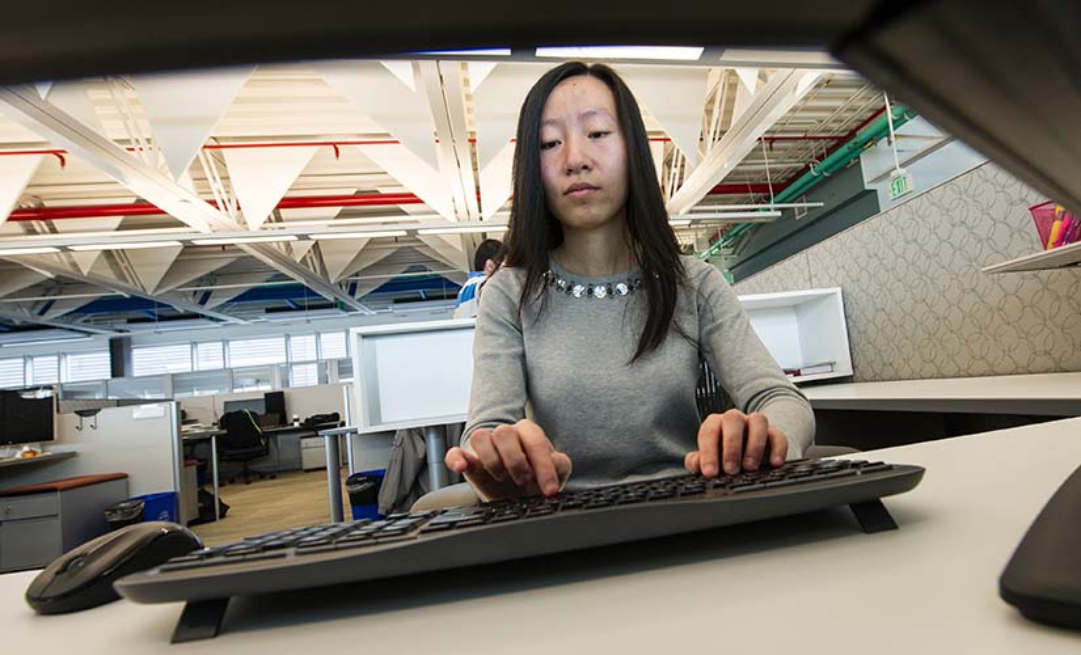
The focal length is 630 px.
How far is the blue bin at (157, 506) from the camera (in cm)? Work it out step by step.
Opposite edges: (129, 500), (178, 499)
True size ≈ 37.0 cm
Apparent size = √((178 - 129)² + (500 - 499)²) = 49 px
Depth = focal length · true size / apparent size = 630 · 37.0 / 49 = 475.7 cm
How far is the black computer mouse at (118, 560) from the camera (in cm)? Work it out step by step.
Opposite edges: (30, 608), (189, 529)
True size ≈ 13.0 cm
Apparent size = √((189 - 30)² + (608 - 529)²) = 178 px
Depth = focal length · true size / apparent size = 630 · 13.0 / 178 = 46.0 cm
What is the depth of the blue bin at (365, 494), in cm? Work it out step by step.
Opposite edges: (365, 471), (365, 519)
True size ≈ 26.8 cm
Apparent size = 519 - 471 = 48 px
Depth = focal length · true size / apparent size = 630 · 26.8 / 48 = 351.8 cm
